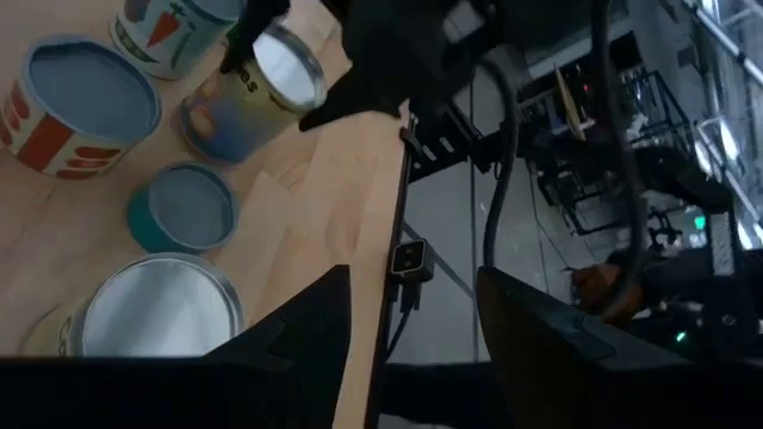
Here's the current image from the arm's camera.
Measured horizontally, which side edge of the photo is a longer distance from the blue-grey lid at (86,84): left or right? Right
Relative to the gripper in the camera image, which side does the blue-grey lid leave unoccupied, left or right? Right
